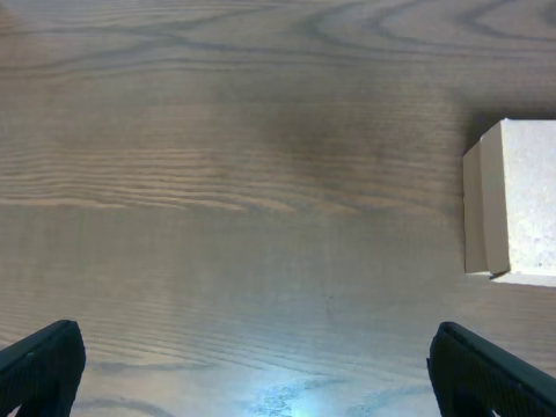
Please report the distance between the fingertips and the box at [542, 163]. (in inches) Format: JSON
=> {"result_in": 13.4}
